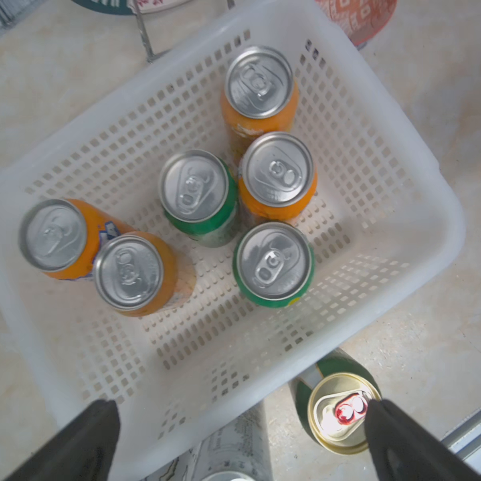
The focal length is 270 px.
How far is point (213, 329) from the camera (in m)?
0.308
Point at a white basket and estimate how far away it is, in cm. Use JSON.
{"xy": [188, 364], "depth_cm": 30.3}
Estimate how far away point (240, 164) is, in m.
0.207
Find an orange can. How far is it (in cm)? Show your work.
Location: (260, 94)
Edge pixels: (222, 111), (298, 91)
Size in pixels = √((298 - 222)² + (111 - 91)²) = 79 px
Actual size ≈ 6.0 cm
Distance = focal length · actual size / size in pixels = 270 · 6.0 / 79 = 20.5 cm
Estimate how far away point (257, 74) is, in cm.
20.6
